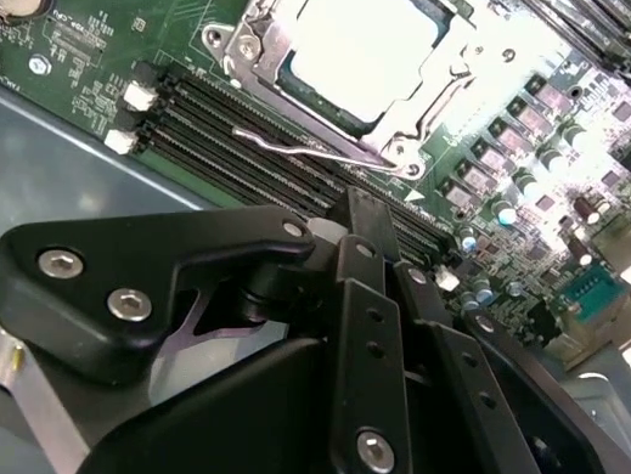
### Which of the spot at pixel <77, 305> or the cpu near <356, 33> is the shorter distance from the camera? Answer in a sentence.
The spot at pixel <77, 305> is the nearer one.

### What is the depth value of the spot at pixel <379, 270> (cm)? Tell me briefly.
About 11.6 cm.

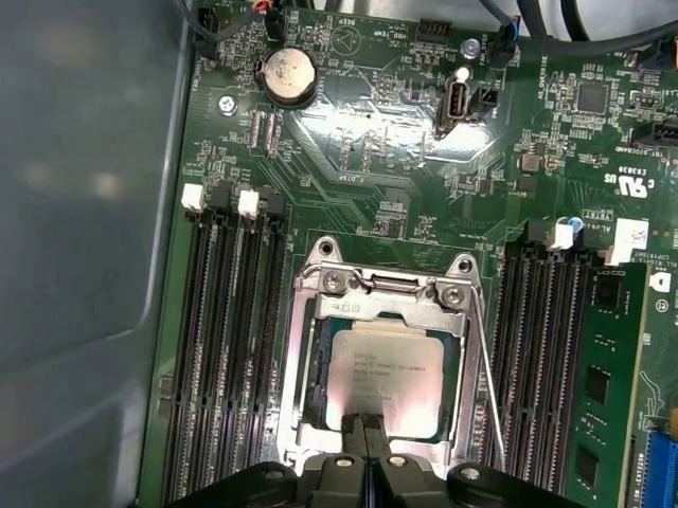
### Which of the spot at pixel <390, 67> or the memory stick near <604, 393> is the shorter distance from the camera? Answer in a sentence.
The memory stick near <604, 393> is the nearer one.

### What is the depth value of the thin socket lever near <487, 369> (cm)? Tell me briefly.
About 16.7 cm.

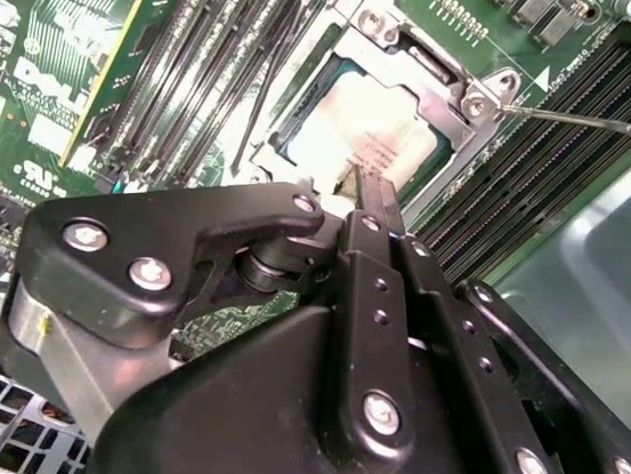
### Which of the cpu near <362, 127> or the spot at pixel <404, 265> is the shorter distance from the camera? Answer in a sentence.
The spot at pixel <404, 265> is the nearer one.

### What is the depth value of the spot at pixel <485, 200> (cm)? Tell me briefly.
About 17.8 cm.

